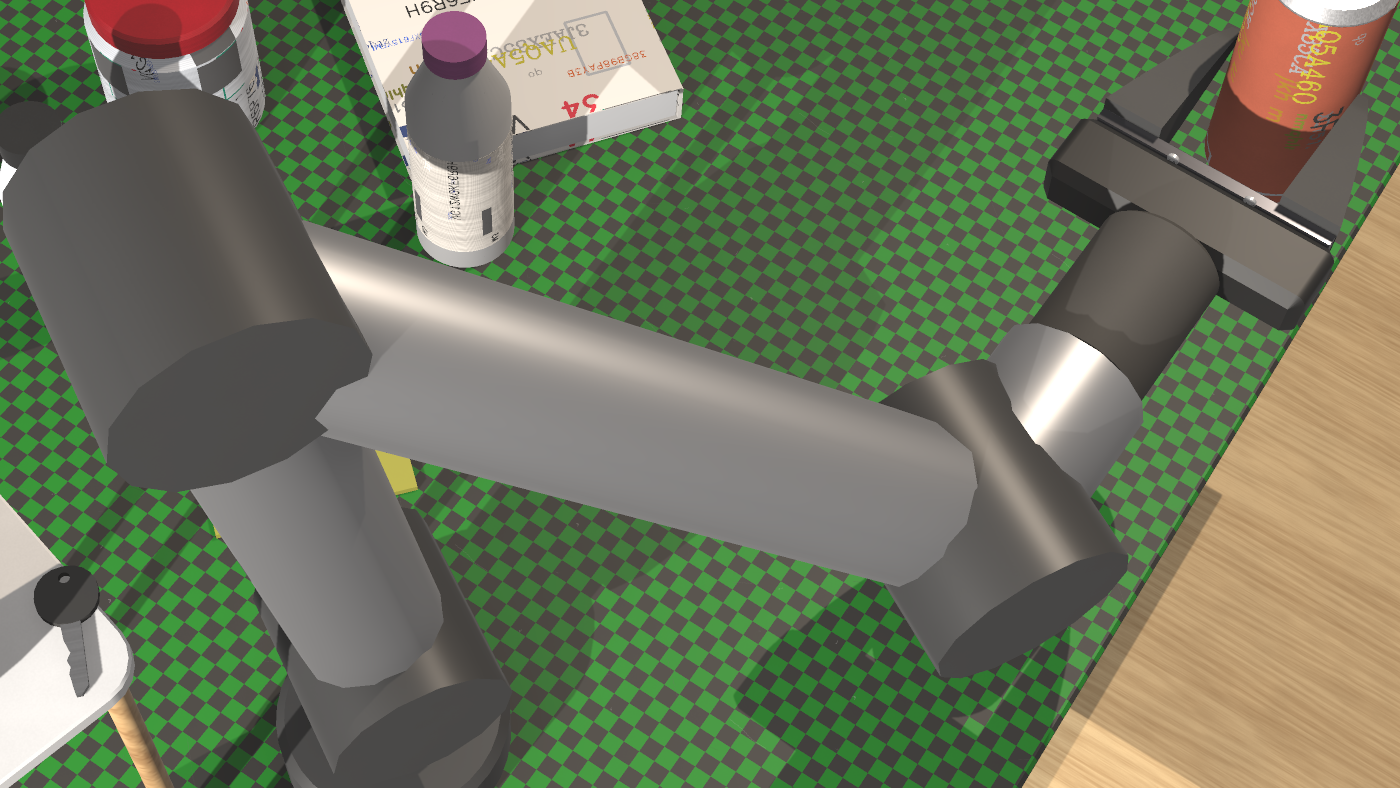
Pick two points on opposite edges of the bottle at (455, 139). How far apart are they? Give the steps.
Physical size ≈ 4.9 cm
Opposite edges: (408, 142), (511, 136)
Size in the image = √((511 − 408)² + (142 − 136)²) = 103 px
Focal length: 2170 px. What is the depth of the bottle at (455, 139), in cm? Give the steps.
Distance = focal length × physical size ÷ size in the image = 2170 × 4.9 ÷ 103 = 103.2 cm
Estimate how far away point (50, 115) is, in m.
0.990
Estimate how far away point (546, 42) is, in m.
1.170
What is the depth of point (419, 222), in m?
1.115
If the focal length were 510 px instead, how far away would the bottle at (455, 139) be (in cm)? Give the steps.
Distance = focal length × physical size ÷ size in the image = 510 × 4.9 ÷ 103 = 24.3 cm
